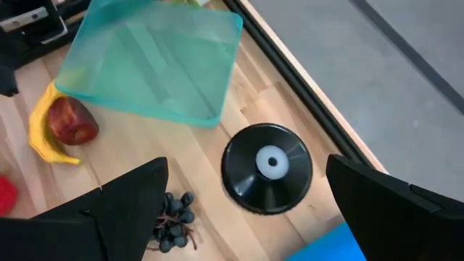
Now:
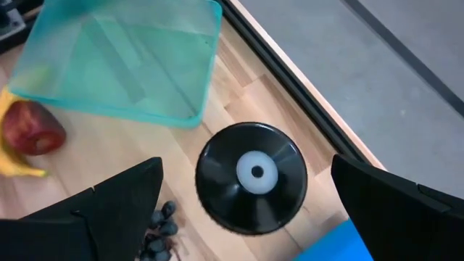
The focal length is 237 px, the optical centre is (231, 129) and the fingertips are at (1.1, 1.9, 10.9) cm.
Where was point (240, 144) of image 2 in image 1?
[258, 140]
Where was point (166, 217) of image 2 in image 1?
[184, 207]
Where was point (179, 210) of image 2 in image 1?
[196, 201]
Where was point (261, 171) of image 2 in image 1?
[276, 161]
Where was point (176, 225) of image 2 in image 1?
[193, 213]
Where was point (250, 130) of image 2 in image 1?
[266, 128]
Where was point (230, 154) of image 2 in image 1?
[252, 149]
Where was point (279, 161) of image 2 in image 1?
[291, 157]
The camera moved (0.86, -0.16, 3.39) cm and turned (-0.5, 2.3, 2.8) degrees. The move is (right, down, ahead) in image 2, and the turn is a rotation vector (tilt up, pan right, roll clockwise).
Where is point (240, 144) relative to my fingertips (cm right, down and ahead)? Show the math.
In image 1: (258, 140)
Lens distortion: small
Without the rotation = (258, 140) rotated by (0.5, -2.3, -2.8) degrees = (249, 137)
Shift in x = 249 - 240 = 9 px, too small to triangulate
Estimated depth ≈ 13.5 cm
Right of the camera = (x - centre x) · depth / focal length = (240 - 231) · 13.5 / 237 = 0.5 cm
Down from the camera = (y - centre y) · depth / focal length = (144 - 129) · 13.5 / 237 = 0.9 cm
Offset = (right, down, depth) - fingertips = (0.5, 0.9, 13.5) - (1.1, 1.9, 10.9) = (-0.6, -1.0, 2.6) cm
Would closing now pinch that exact spot? no
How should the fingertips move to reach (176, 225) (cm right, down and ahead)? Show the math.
In image 1: (193, 213)
Lens distortion: small, but the shift is too small to rely on once the turn is undone
Estimated depth ≈ 29.5 cm
Right of the camera = (x - centre x) · depth / focal length = (176 - 231) · 29.5 / 237 = -6.8 cm
Down from the camera = (y - centre y) · depth / focal length = (225 - 129) · 29.5 / 237 = 11.9 cm
Offset = (right, down, depth) - fingertips = (-6.8, 11.9, 29.5) - (1.1, 1.9, 10.9) = (-7.9, 10.0, 18.6) cm
Would closing now pinch that exact spot? no
